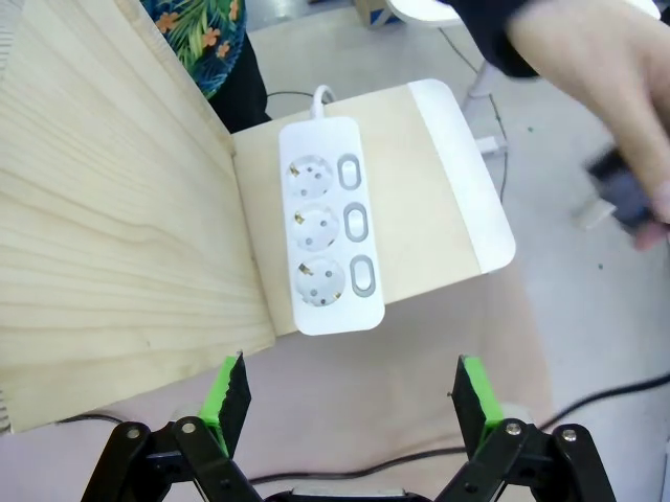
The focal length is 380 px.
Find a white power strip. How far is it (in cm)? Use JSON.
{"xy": [333, 266], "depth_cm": 28.7}
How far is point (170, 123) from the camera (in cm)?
19.8
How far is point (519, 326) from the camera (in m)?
0.36
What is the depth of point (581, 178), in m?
1.29
